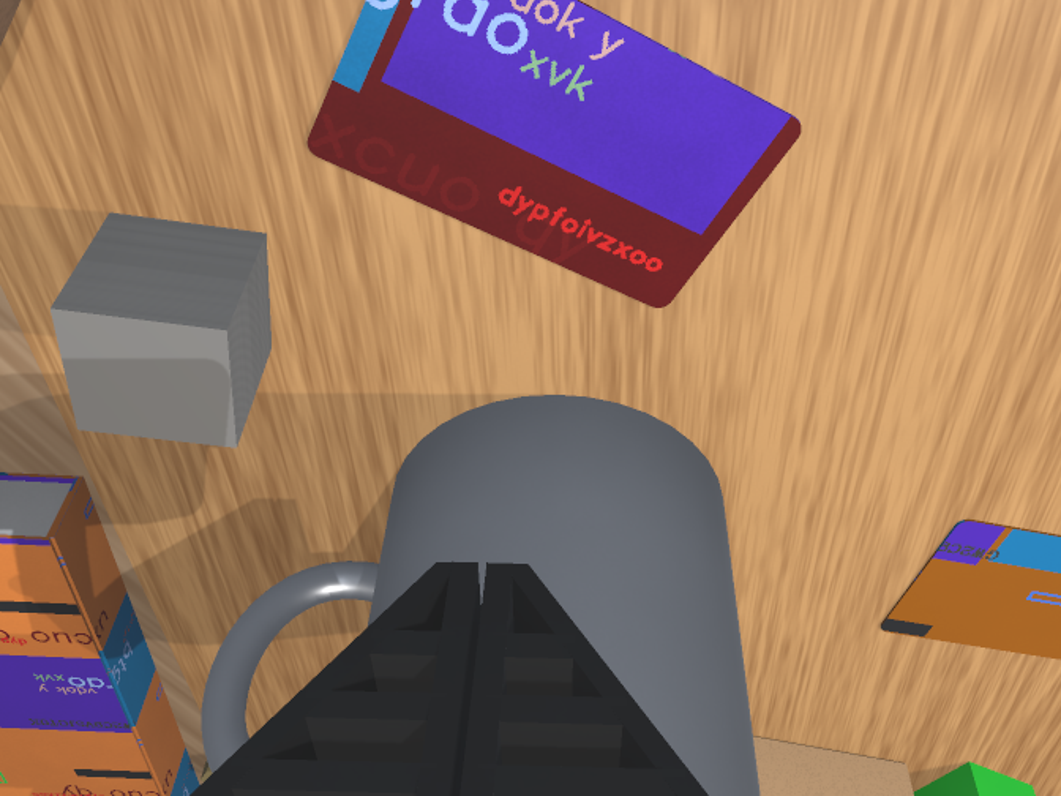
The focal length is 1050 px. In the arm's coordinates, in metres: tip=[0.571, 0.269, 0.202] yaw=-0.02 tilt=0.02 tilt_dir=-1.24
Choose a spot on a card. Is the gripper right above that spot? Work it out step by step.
Card: pixel (543, 120)
Spot straight below the gripper: (529, 115)
Offset right in the picture ≈ 0.002 m
Offset up in the picture ≈ -0.002 m
Picture right, in the arm's axes = (cos(yaw), sin(yaw)) = (cos(-0.02), sin(-0.02)) = (1.000, -0.020)
Picture up, in the arm's axes = (-sin(yaw), cos(yaw)) = (0.020, 1.000)
Move = offset right × picture right + offset up × picture up = 0.002 × (1.000, -0.020) + (-0.002) × (0.020, 1.000) = (0.002, -0.002) m
Target = tip + move = (0.571, 0.269) + (0.002, -0.002) = (0.573, 0.267) m
Distance to move = √(0.002² + (-0.002)²) = 0.003 m
Lined up (within 0.02 m)? 0.003 < 0.02, so yes
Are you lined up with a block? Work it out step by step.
Block: pixel (166, 329)
Spot straight below the gripper: (529, 115)
Offset right in the picture ≈ -0.069 m
Offset up in the picture ≈ -0.029 m
Picture right, in the arm's axes = (cos(yaw), sin(yaw)) = (cos(-0.02), sin(-0.02)) = (1.000, -0.020)
Picture up, in the arm's axes = (-sin(yaw), cos(yaw)) = (0.020, 1.000)
Move = offset right × picture right + offset up × picture up = -0.069 × (1.000, -0.020) + (-0.029) × (0.020, 1.000) = (-0.070, -0.028) m
Target = tip + move = (0.571, 0.269) + (-0.070, -0.028) = (0.501, 0.241) m
Distance to move = √((-0.070)² + (-0.028)²) = 0.075 m
Lined up (within 0.02 m)? 0.075 ≥ 0.02, so no
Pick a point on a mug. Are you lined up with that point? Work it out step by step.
Mug: pixel (588, 539)
Spot straight below the gripper: (529, 115)
Offset right in the picture ≈ 0.013 m
Offset up in the picture ≈ -0.077 m
Picture right, in the arm's axes = (cos(yaw), sin(yaw)) = (cos(-0.02), sin(-0.02)) = (1.000, -0.020)
Picture up, in the arm's axes = (-sin(yaw), cos(yaw)) = (0.020, 1.000)
Move = offset right × picture right + offset up × picture up = 0.013 × (1.000, -0.020) + (-0.077) × (0.020, 1.000) = (0.011, -0.077) m
Target = tip + move = (0.571, 0.269) + (0.011, -0.077) = (0.582, 0.192) m
Distance to move = √(0.011² + (-0.077)²) = 0.078 m
Lined up (within 0.02 m)? 0.078 ≥ 0.02, so no
